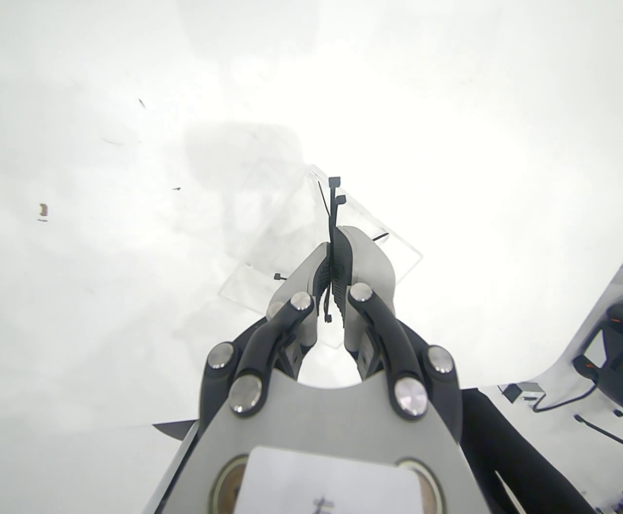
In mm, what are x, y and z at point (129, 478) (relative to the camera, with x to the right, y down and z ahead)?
(-1193, 1412, 1267)

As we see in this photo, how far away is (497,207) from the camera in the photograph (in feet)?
0.62

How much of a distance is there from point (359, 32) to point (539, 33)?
12.4 centimetres

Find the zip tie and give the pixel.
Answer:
(334, 205)

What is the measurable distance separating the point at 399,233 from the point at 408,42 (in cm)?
12.7

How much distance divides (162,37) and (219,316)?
0.18m

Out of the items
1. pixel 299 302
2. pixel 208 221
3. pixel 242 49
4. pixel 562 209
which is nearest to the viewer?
pixel 299 302

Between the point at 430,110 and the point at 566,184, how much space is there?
0.500 feet

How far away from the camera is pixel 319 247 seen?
0.12 meters

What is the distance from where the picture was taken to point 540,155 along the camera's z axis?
6.97 inches

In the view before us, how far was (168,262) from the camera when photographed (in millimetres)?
159

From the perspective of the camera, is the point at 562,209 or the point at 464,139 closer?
the point at 464,139

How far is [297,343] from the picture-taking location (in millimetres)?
81

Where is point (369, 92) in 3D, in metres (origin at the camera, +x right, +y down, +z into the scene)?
(0.025, -0.096, 0.139)

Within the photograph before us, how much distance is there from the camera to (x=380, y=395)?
0.187 ft

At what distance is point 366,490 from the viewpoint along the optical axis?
0.138 ft

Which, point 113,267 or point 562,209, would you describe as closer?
point 113,267

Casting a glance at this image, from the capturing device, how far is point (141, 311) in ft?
0.56
